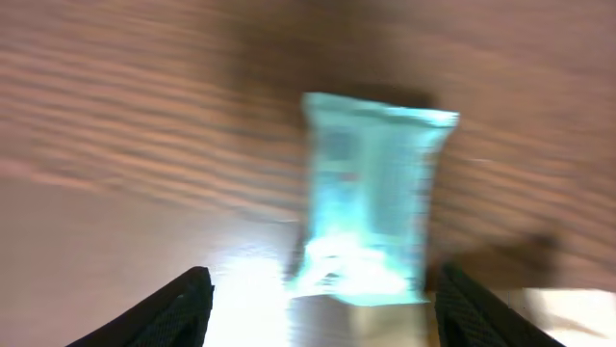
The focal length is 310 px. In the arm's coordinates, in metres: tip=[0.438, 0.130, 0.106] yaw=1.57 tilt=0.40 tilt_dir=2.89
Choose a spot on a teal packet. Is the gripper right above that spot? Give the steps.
Teal packet: at (373, 201)
Spot straight below the gripper: (289, 212)
Gap right in the image ~ 0.047 m
Gap up in the image ~ 0.012 m
Image right, in the arm's axes = (cos(yaw), sin(yaw)) = (cos(1.57), sin(1.57)) = (0.001, 1.000)
Image up, in the arm's axes = (-sin(yaw), cos(yaw)) = (-1.000, 0.001)
Move = gap right * image right + gap up * image up = 0.047 * (0.001, 1.000) + 0.012 * (-1.000, 0.001) = (-0.012, 0.047) m
Goal = tip + move = (0.438, 0.130) + (-0.012, 0.047) = (0.426, 0.177) m
Distance to move = sqrt((-0.012)**2 + 0.047**2) = 0.049 m
Lined up (within 0.02 m)? 0.049 >= 0.02, so no
